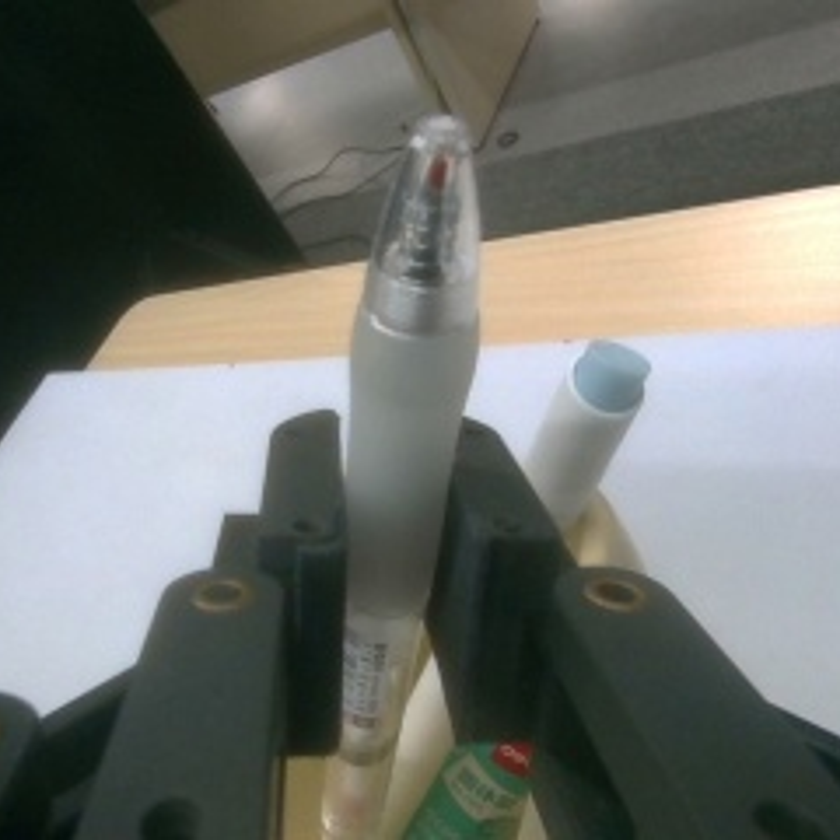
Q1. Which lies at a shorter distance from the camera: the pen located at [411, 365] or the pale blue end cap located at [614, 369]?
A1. pen

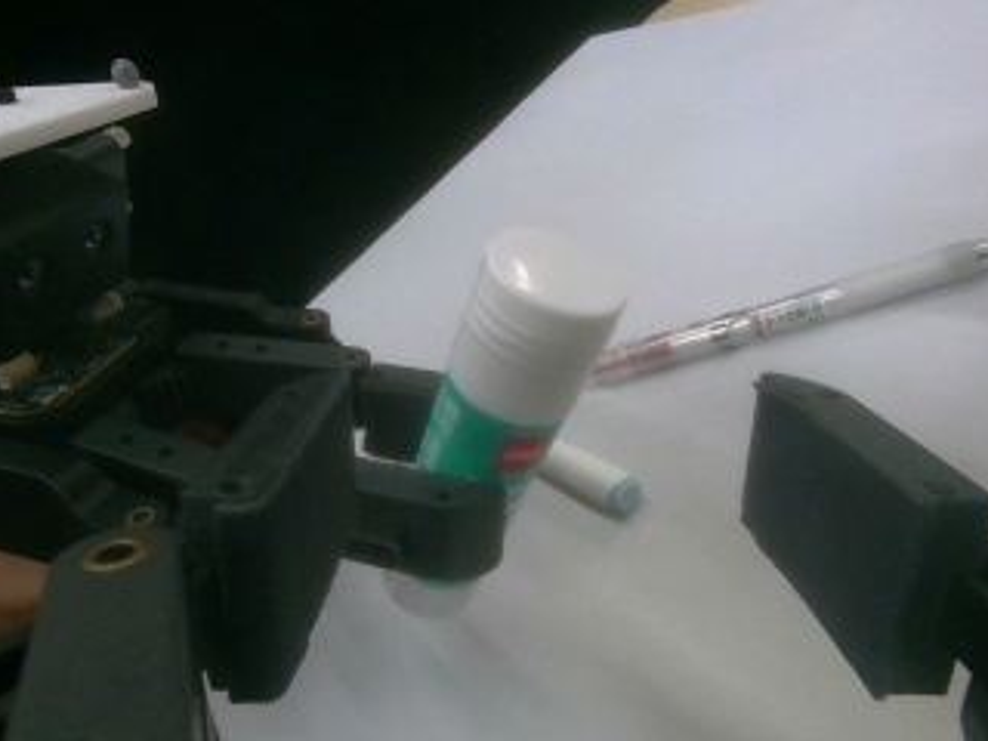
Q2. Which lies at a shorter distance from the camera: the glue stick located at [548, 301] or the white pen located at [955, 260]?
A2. glue stick

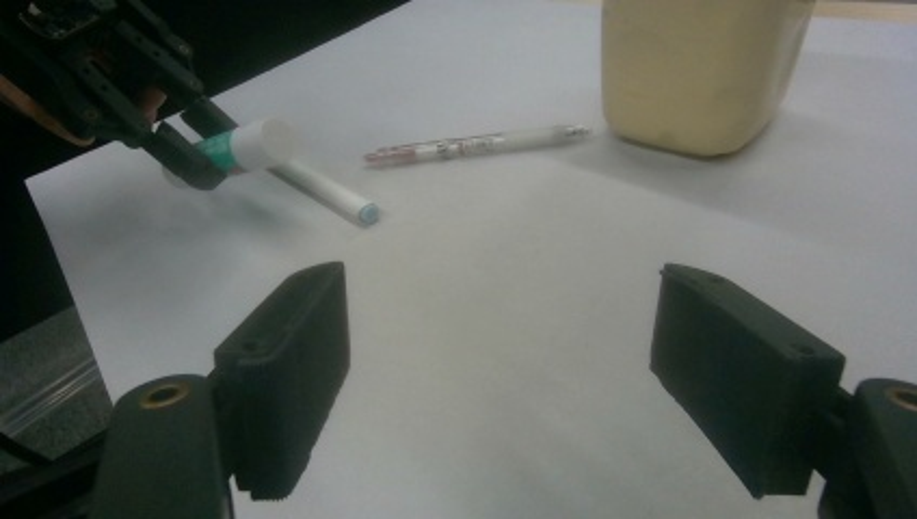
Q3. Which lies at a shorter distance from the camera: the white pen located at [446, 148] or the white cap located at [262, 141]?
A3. white cap

